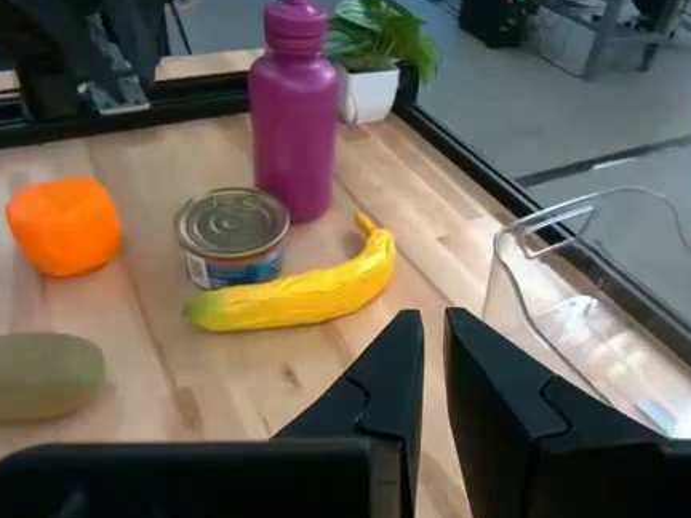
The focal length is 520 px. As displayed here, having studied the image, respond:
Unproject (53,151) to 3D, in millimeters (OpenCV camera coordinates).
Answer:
(-290, -108, 544)

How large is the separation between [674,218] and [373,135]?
186.1 centimetres

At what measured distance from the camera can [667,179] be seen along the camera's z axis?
222.9cm

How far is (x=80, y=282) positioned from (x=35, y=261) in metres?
0.033

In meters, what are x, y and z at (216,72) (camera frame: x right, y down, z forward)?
(-0.164, -0.240, 0.682)

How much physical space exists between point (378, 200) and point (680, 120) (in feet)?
9.595

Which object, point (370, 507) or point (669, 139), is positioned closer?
point (370, 507)

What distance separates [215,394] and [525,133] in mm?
2424

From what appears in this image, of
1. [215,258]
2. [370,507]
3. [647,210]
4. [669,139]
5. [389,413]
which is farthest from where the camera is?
[669,139]

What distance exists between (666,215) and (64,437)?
2.280m

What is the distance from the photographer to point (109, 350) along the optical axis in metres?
0.367

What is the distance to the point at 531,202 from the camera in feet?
1.668

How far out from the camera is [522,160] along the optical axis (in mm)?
2260

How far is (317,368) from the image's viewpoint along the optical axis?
1.197 feet

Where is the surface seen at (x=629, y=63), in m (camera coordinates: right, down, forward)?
(1.889, -1.304, 3.254)

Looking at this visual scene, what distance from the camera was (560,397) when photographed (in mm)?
66

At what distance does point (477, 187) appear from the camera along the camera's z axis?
0.549m

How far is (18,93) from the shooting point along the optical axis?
1.916 ft

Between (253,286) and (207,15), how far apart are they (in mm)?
3433

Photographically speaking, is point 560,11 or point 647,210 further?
point 560,11

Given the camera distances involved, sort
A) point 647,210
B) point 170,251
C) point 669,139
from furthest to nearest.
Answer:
1. point 669,139
2. point 647,210
3. point 170,251

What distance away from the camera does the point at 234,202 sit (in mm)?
429

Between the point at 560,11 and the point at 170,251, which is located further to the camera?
the point at 560,11
